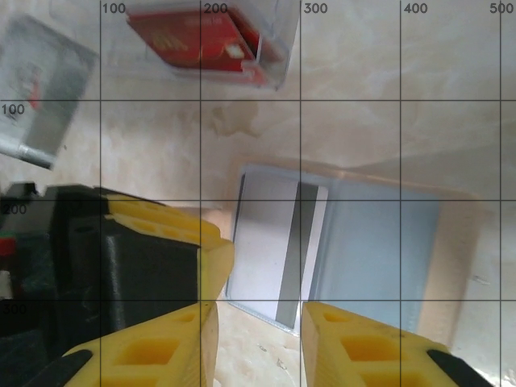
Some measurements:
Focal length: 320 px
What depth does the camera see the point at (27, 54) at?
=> 94 mm, roughly.
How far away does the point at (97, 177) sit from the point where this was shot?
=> Its depth is about 315 mm.
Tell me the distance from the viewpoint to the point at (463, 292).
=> 149 mm, roughly.
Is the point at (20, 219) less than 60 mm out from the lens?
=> nope
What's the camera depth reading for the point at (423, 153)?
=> Roughly 157 mm.
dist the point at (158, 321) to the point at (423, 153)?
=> About 143 mm.
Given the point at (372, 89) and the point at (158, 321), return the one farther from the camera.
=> The point at (372, 89) lies farther out.
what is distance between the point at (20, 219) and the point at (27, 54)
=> roughly 55 mm
